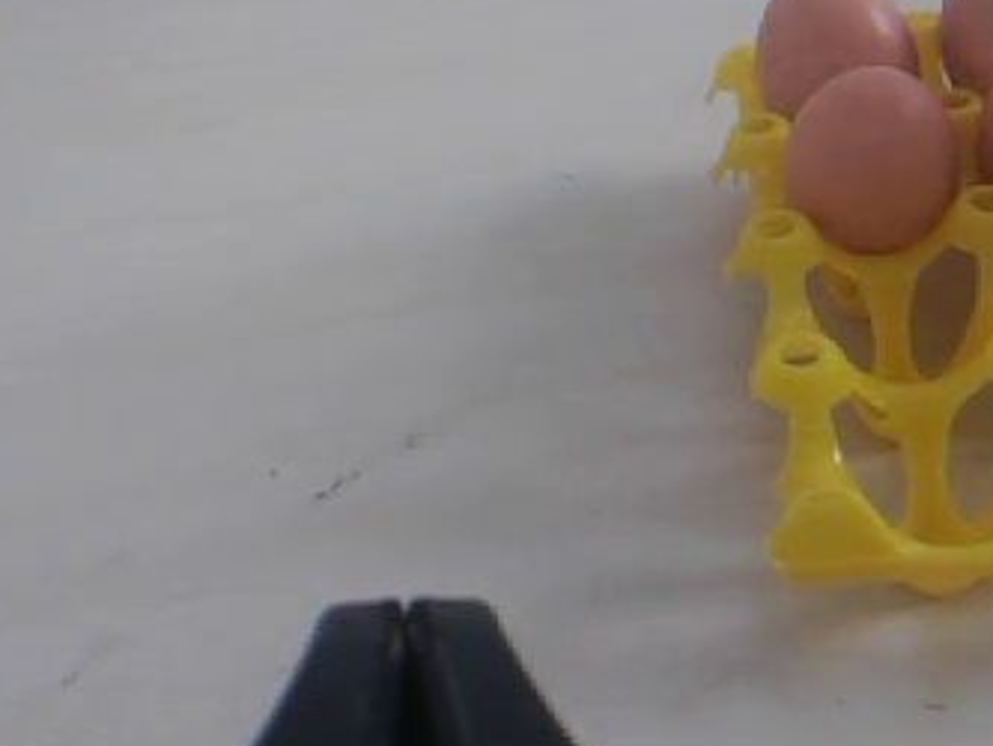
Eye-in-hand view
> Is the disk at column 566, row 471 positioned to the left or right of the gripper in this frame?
I'd need a view that shows the disk, and this one doesn't.
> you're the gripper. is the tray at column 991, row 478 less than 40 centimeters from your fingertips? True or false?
True
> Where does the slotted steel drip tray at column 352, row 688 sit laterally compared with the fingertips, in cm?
The camera can't see the slotted steel drip tray from here.
